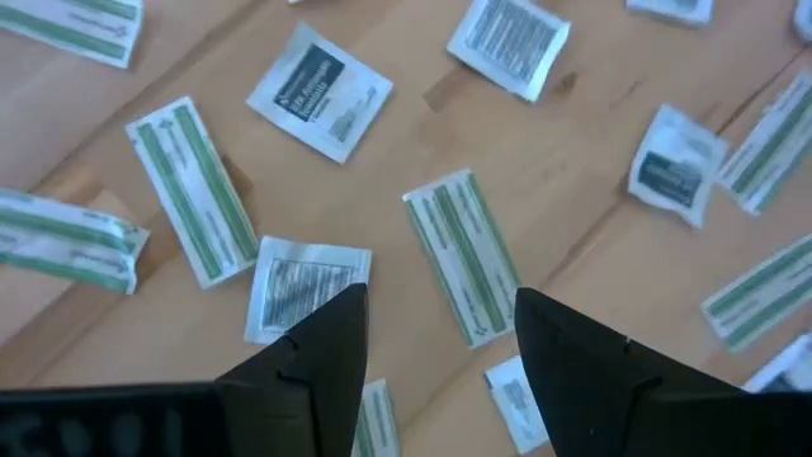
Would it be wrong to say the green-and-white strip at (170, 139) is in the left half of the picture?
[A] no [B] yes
A
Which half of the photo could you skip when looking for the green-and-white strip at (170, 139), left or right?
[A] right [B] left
A
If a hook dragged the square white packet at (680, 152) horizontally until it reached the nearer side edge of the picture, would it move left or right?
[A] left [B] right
B
